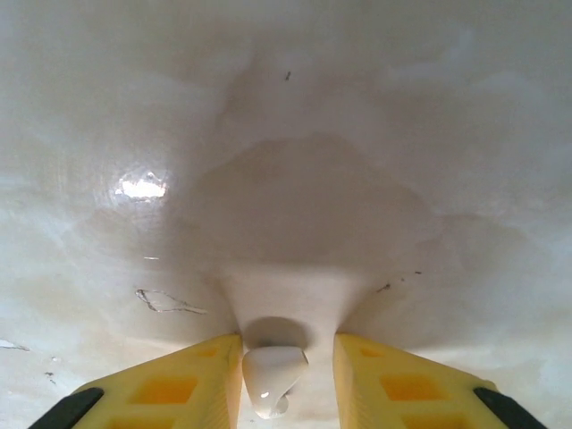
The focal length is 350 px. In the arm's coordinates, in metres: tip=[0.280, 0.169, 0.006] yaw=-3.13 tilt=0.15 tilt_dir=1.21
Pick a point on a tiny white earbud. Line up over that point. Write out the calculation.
Tiny white earbud: pixel (273, 376)
Spot straight below the gripper: (288, 351)
Gap right in the image ≈ -0.004 m
Gap up in the image ≈ -0.001 m
Image right, in the arm's axes = (cos(yaw), sin(yaw)) = (cos(-3.13), sin(-3.13)) = (-1.000, -0.012)
Image up, in the arm's axes = (-sin(yaw), cos(yaw)) = (0.012, -1.000)
Move = gap right * image right + gap up * image up = -0.004 * (-1.000, -0.012) + (-0.001) * (0.012, -1.000) = (0.004, 0.001) m
Goal = tip + move = (0.280, 0.169) + (0.004, 0.001) = (0.284, 0.170) m
Distance to move = sqrt(0.004^2 + 0.001^2) = 0.004 m
Lined up before the move (within 0.02 m)? 0.004 < 0.02, so yes
